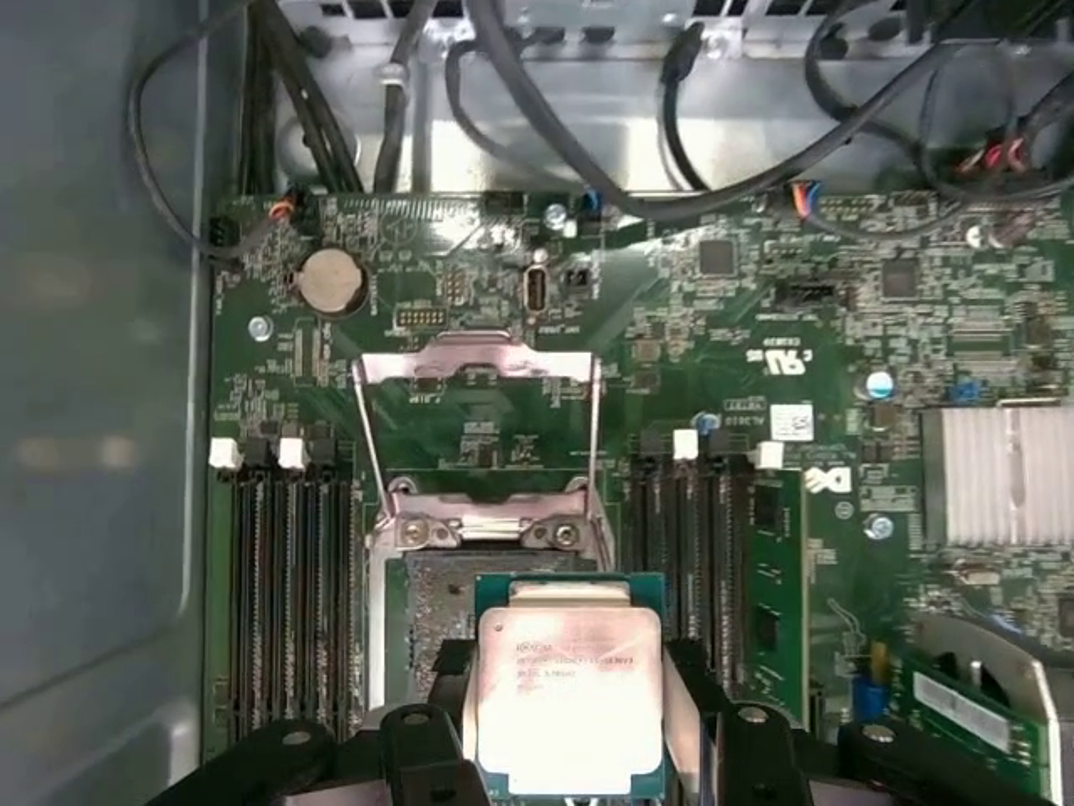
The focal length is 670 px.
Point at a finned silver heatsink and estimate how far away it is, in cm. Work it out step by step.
Position in the image: (997, 462)
Edge pixels: (998, 408), (998, 544)
Span in the image = 544 - 408 = 136 px
Physical span ≈ 4.1 cm
Depth = focal length · physical span / span in the image = 670 · 4.1 / 136 = 20.2 cm
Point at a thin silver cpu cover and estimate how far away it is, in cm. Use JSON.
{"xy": [568, 675], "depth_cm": 15.4}
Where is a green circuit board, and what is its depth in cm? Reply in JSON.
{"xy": [740, 326], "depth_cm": 21.1}
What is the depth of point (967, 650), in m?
0.161
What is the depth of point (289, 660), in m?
0.205
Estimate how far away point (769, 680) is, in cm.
18.7
